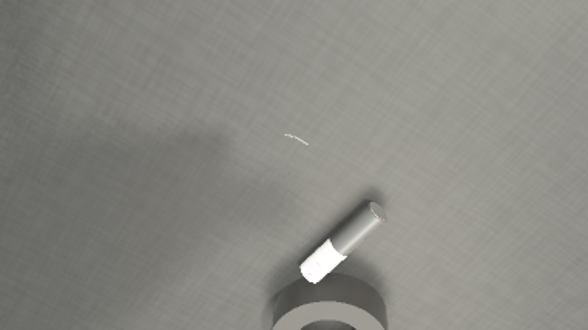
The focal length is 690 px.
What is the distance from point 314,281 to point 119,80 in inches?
4.46

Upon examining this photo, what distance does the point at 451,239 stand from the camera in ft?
0.95

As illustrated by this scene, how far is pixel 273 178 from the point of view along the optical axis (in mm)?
282

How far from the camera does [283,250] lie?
30.0cm

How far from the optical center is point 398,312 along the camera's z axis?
12.34 inches

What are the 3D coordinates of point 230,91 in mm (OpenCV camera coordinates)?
(-24, -27, 264)

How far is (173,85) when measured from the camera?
26.5 centimetres

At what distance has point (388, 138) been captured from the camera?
268mm

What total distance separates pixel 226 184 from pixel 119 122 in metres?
0.05

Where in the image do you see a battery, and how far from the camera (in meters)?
(343, 241), 0.283 meters

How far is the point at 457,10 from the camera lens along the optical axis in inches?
9.48

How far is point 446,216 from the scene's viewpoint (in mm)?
285

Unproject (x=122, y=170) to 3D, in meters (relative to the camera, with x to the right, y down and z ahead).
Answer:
(-0.069, 0.002, 0.286)
